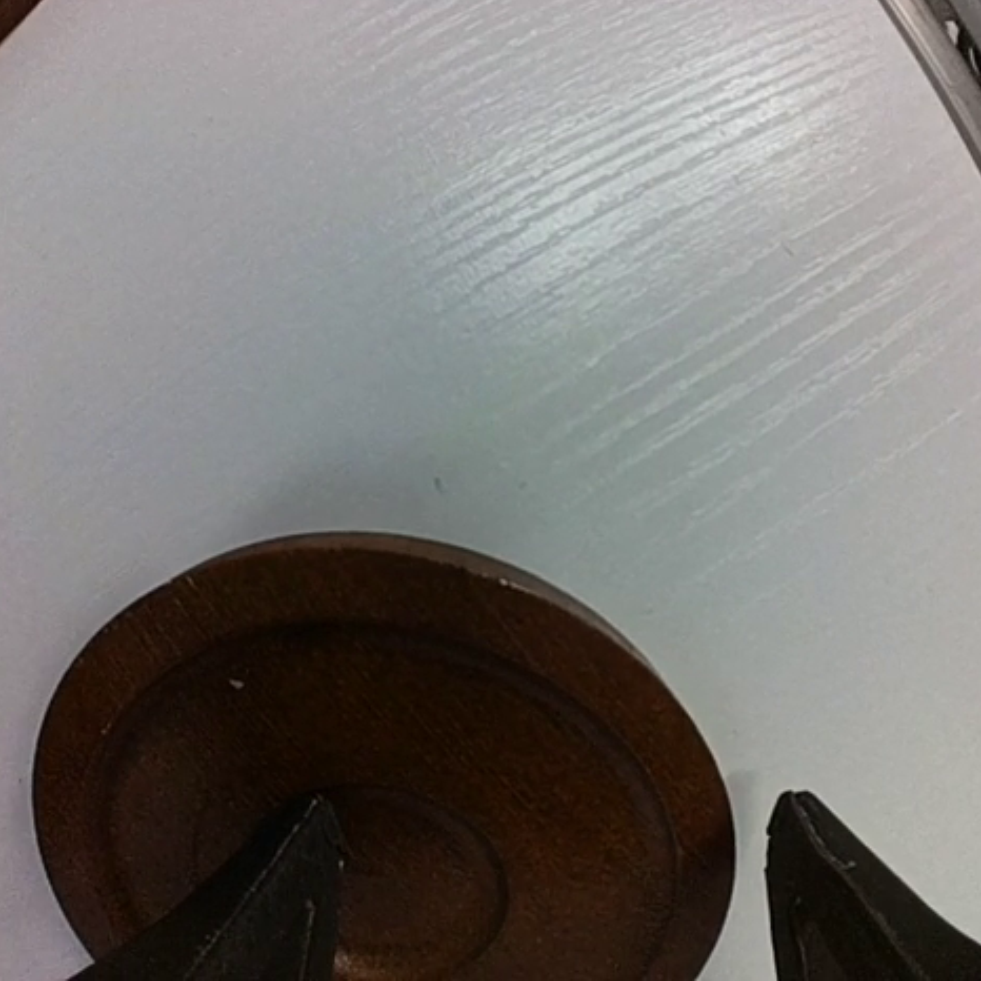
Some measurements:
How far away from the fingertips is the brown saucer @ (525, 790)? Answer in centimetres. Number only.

0.9

